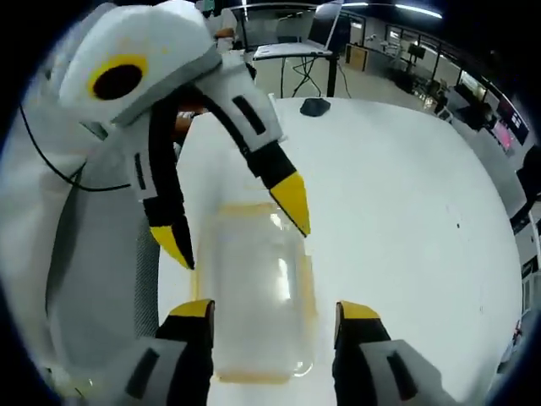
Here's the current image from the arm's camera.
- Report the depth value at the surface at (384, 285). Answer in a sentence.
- It's about 19.9 cm away.
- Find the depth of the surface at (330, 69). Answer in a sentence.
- Its depth is about 56.5 cm.
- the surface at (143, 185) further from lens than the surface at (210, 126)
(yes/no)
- No.
